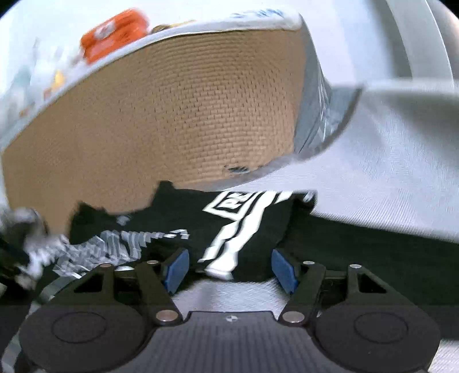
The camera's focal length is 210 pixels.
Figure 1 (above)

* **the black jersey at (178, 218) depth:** 334 mm.
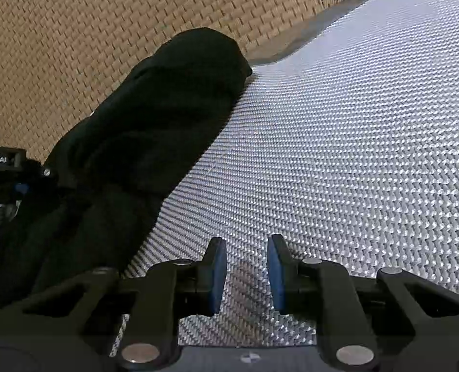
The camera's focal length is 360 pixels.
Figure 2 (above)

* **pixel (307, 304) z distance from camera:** 94 mm.
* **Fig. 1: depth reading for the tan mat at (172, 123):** 424 mm.
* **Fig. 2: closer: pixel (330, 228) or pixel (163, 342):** Pixel (163, 342).
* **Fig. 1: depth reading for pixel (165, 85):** 394 mm.
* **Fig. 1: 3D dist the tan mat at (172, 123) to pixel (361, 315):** 458 mm.
